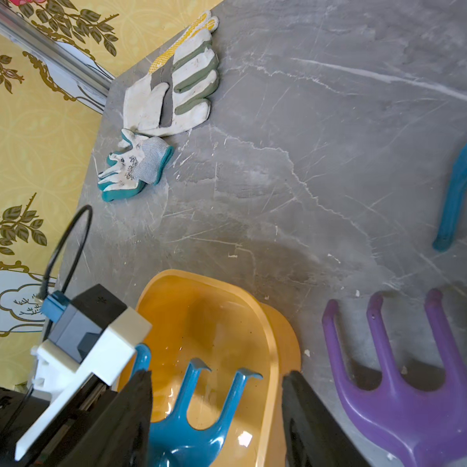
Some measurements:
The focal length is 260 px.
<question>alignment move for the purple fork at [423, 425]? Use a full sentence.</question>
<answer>The end effector points straight at the purple fork at [423, 425] after shifting 120mm to the right and 68mm down.</answer>
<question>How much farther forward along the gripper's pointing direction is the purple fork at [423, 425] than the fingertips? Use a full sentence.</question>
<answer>The purple fork at [423, 425] lies ahead of the gripper tips, along the gripper axis, by 26mm.</answer>
